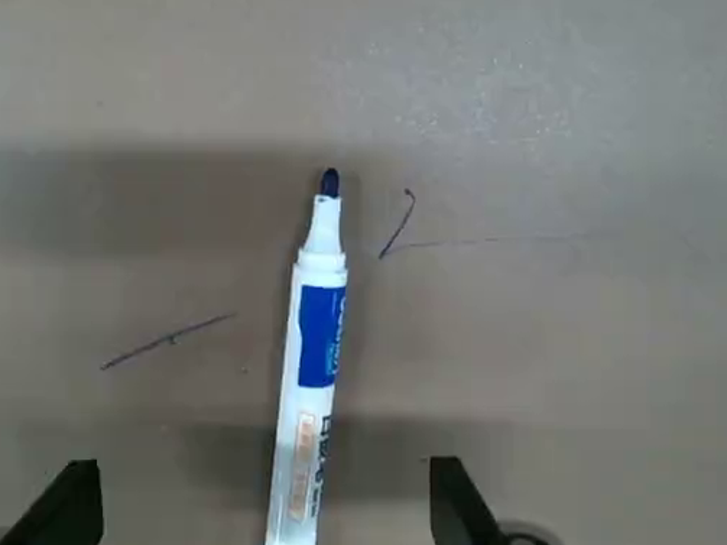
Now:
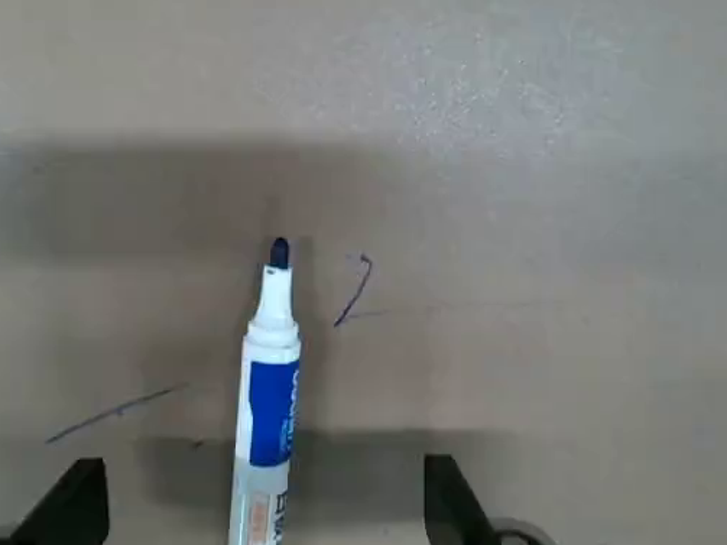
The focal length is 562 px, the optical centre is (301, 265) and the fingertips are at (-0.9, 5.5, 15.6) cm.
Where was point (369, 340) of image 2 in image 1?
[411, 271]
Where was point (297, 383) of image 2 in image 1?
[343, 309]
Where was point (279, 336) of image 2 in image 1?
[329, 261]
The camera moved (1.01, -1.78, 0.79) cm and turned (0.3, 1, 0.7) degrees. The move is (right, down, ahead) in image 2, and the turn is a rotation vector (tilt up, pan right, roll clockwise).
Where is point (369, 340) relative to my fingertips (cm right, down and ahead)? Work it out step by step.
Same point in image 1: (411, 271)
Lens distortion: small
With the camera's turn undone = (411, 271) rotated by (-0.3, -1, -0.7) degrees = (401, 273)
Shift in y = 273 - 340 = -67 px
Pixels from centre = 273 - 265 = 8 px
Depth = (focal length * move down - pixels from centre * move ahead) / shift = (562 * (-1.78) - 8 * 0.79) / (-67) = (-1000.36 - 6.32) / (-67) = -1006.68 / (-67) = 15.0 cm
Right of the camera = (x - centre x) * depth / focal length = (369 - 301) * 15.0 / 562 = 1.8 cm
Down from the camera = (y - centre y) * depth / focal length = (340 - 265) * 15.0 / 562 = 2.0 cm
Offset = (right, down, depth) - fingertips = (1.8, 2.0, 15.0) - (-0.9, 5.5, 15.6) = (2.7, -3.5, -0.6) cm
If I closed now, would that point be between the fingertips? no
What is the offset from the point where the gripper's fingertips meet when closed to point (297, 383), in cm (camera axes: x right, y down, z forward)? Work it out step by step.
Same point in image 1: (343, 309)
Lens distortion: small
With the camera's turn undone = (343, 309) rotated by (-0.3, -1, -0.7) degrees = (334, 311)
Shift in y = 311 - 383 = -72 px
Pixels from centre = 311 - 265 = 46 px
Depth = (focal length * move down - pixels from centre * move ahead) / shift = (562 * (-1.78) - 46 * 0.79) / (-72) = (-1000.36 - 36.34) / (-72) = -1036.7 / (-72) = 14.4 cm
Right of the camera = (x - centre x) * depth / focal length = (297 - 301) * 14.4 / 562 = -0.1 cm
Down from the camera = (y - centre y) * depth / focal length = (383 - 265) * 14.4 / 562 = 3.0 cm
Offset = (right, down, depth) - fingertips = (-0.1, 3.0, 14.4) - (-0.9, 5.5, 15.6) = (0.8, -2.5, -1.2) cm
If I closed now, would that point be between the fingertips? no
